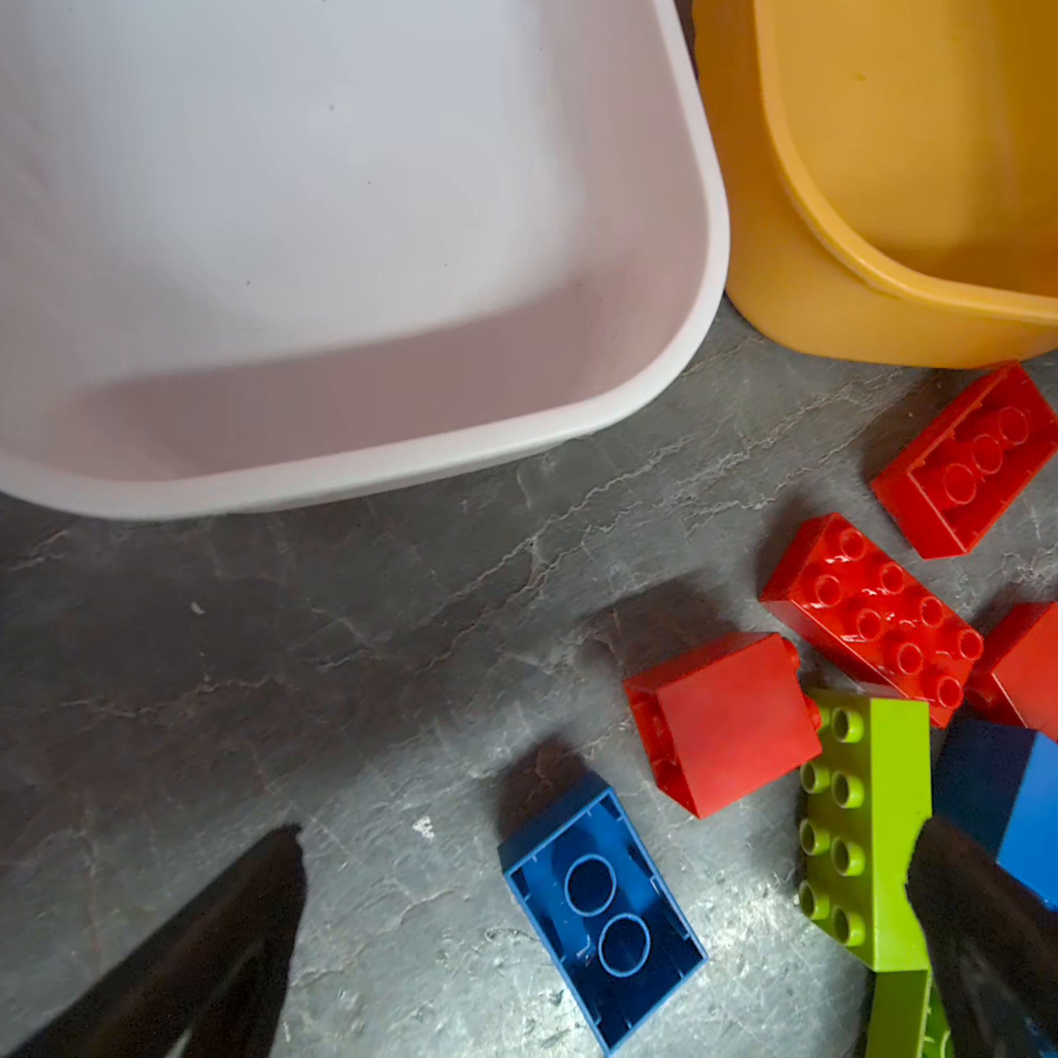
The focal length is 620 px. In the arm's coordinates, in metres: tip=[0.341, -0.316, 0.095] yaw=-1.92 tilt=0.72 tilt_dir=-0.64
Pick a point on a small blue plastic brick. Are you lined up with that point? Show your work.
Small blue plastic brick: at (581, 873)
Where the gripper would land if it went straight down: (530, 767)
Offset right in the picture ≈ 0.011 m
Offset up in the picture ≈ -0.022 m
Picture right, in the arm's axes = (cos(yaw), sin(yaw)) = (cos(-1.92), sin(-1.92)) = (-0.342, -0.940)
Picture up, in the arm's axes = (-sin(yaw), cos(yaw)) = (0.940, -0.342)
Move = offset right · picture right + offset up · picture up = 0.011 · (-0.342, -0.940) + (-0.022) · (0.940, -0.342) = (-0.024, -0.003) m
Goal = tip + move = (0.341, -0.316) + (-0.024, -0.003) = (0.317, -0.319) m
Length of the move = √((-0.024)² + (-0.003)²) = 0.024 m
Lined up (within 0.02 m)? 0.024 ≥ 0.02, so no
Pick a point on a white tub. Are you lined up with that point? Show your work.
White tub: at (266, 236)
Where the gripper would land if it went straight down: (530, 767)
Offset right in the picture ≈ -0.080 m
Offset up in the picture ≈ 0.139 m
Picture right, in the arm's axes = (cos(yaw), sin(yaw)) = (cos(-1.92), sin(-1.92)) = (-0.342, -0.940)
Picture up, in the arm's axes = (-sin(yaw), cos(yaw)) = (0.940, -0.342)
Move = offset right · picture right + offset up · picture up = -0.080 · (-0.342, -0.940) + 0.139 · (0.940, -0.342) = (0.158, 0.028) m
Goal = tip + move = (0.341, -0.316) + (0.158, 0.028) = (0.499, -0.288) m
Length of the move = √(0.158² + 0.028²) = 0.160 m
Lined up (within 0.02 m)? 0.160 ≥ 0.02, so no
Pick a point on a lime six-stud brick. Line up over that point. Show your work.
Lime six-stud brick: at (866, 782)
Where the gripper would land if it went straight down: (530, 767)
Offset right in the picture ≈ 0.087 m
Offset up in the picture ≈ -0.003 m
Picture right, in the arm's axes = (cos(yaw), sin(yaw)) = (cos(-1.92), sin(-1.92)) = (-0.342, -0.940)
Picture up, in the arm's axes = (-sin(yaw), cos(yaw)) = (0.940, -0.342)
Move = offset right · picture right + offset up · picture up = 0.087 · (-0.342, -0.940) + (-0.003) · (0.940, -0.342) = (-0.033, -0.081) m
Goal = tip + move = (0.341, -0.316) + (-0.033, -0.081) = (0.308, -0.397) m
Length of the move = √((-0.033)² + (-0.081)²) = 0.087 m
Already lined up (within 0.02 m)? 0.087 ≥ 0.02, so no
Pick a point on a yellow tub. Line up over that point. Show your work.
Yellow tub: at (970, 131)
Where the gripper would land if it went straight down: (530, 767)
Offset right in the picture ≈ 0.175 m
Offset up in the picture ≈ 0.226 m
Picture right, in the arm's axes = (cos(yaw), sin(yaw)) = (cos(-1.92), sin(-1.92)) = (-0.342, -0.940)
Picture up, in the arm's axes = (-sin(yaw), cos(yaw)) = (0.940, -0.342)
Move = offset right · picture right + offset up · picture up = 0.175 · (-0.342, -0.940) + 0.226 · (0.940, -0.342) = (0.153, -0.242) m
Goal = tip + move = (0.341, -0.316) + (0.153, -0.242) = (0.494, -0.558) m
Length of the move = √(0.153² + (-0.242)²) = 0.286 m
Already lined up (within 0.02 m)? 0.286 ≥ 0.02, so no
